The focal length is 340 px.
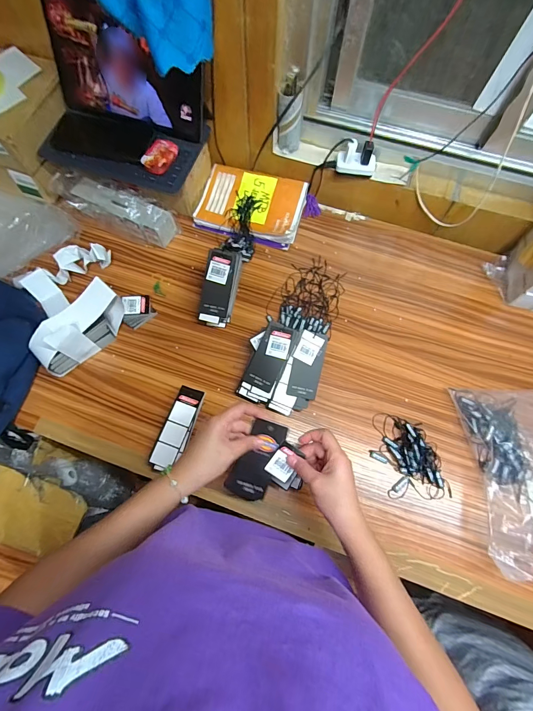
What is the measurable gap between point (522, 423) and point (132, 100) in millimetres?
861

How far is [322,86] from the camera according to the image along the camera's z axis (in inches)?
24.23

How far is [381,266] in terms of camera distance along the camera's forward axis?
66.8 cm

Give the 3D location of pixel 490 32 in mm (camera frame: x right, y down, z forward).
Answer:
(326, -468, 493)

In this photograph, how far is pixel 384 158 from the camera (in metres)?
0.646

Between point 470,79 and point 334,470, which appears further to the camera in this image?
point 470,79

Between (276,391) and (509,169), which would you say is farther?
(509,169)

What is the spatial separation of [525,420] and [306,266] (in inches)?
18.13

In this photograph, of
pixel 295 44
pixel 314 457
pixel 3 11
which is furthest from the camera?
pixel 3 11

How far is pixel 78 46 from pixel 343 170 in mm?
489

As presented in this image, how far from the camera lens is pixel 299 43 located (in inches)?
21.08

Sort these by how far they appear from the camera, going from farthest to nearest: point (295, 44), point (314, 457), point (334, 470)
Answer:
point (295, 44)
point (314, 457)
point (334, 470)

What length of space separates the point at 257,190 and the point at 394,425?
530 millimetres

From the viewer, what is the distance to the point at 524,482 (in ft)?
1.738

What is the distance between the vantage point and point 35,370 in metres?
0.581

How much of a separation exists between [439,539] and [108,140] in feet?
3.101

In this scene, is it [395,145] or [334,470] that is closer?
[334,470]

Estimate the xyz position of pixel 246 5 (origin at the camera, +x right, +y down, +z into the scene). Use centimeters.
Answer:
(-2.7, -48.5, 47.0)

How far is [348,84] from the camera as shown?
1.941 feet

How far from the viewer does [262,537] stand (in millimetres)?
394

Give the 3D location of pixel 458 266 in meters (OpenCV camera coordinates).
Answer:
(0.380, -0.175, 0.673)

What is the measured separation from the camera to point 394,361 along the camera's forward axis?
1.946 feet

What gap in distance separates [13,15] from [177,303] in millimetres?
582
